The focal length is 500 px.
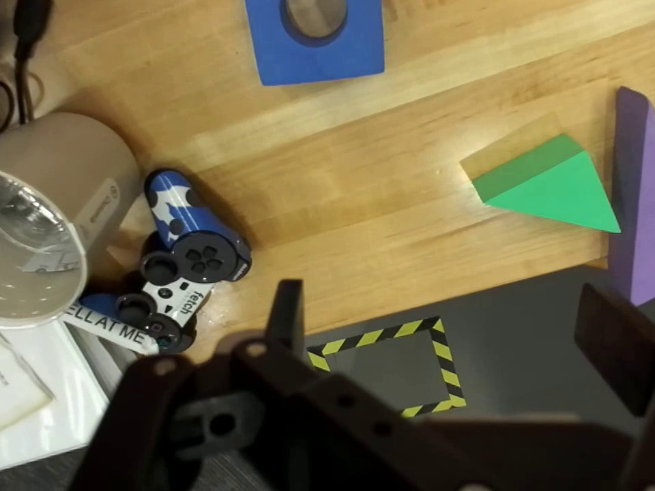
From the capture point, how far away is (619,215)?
0.36 meters

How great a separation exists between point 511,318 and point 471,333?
0.14 meters

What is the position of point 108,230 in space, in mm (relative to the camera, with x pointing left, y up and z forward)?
(132, 9, 309)

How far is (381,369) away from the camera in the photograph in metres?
1.81

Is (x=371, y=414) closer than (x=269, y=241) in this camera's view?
Yes

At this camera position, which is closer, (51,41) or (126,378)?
(126,378)

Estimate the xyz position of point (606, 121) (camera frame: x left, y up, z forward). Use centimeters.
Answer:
(-19.5, 8.6, 34.0)

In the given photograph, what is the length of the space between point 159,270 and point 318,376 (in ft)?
0.92

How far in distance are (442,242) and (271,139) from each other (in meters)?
0.15

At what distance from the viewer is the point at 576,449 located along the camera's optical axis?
0.279ft

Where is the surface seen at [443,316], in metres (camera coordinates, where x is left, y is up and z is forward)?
(-0.396, -0.243, 1.685)

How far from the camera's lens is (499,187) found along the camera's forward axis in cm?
33.9

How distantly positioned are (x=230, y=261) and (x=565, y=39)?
270mm

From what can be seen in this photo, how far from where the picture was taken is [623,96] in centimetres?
32.2

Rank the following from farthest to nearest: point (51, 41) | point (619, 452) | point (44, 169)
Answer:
point (51, 41)
point (44, 169)
point (619, 452)

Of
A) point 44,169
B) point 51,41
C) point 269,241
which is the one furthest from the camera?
point 269,241

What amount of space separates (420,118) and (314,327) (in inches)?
8.06

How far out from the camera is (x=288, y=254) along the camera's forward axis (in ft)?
1.33

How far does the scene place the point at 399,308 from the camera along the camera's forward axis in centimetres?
43.1

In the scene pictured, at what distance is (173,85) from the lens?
13.36 inches

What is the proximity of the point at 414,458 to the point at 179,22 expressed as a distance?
31.8cm

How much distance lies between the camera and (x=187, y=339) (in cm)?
41.1

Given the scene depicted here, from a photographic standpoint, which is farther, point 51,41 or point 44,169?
point 51,41
